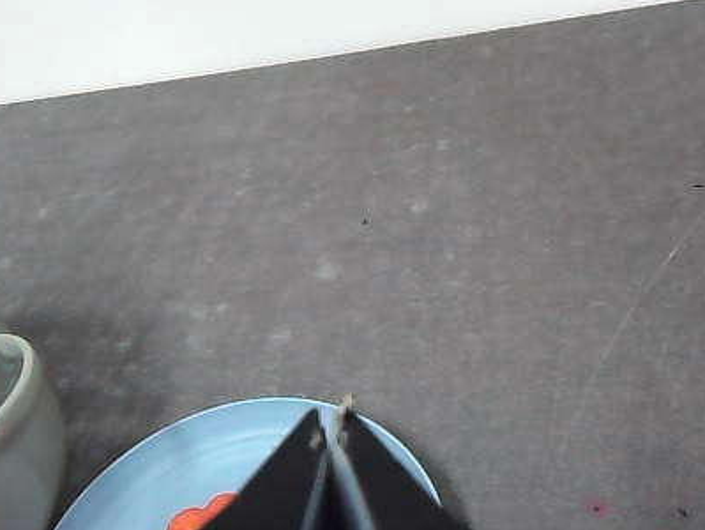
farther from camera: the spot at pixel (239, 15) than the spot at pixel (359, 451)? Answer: Yes.
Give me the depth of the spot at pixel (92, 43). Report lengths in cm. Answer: 82.0
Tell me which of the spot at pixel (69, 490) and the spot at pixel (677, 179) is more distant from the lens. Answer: spot at pixel (677, 179)
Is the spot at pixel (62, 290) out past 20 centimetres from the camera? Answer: Yes.
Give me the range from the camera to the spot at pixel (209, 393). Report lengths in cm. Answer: 47.7
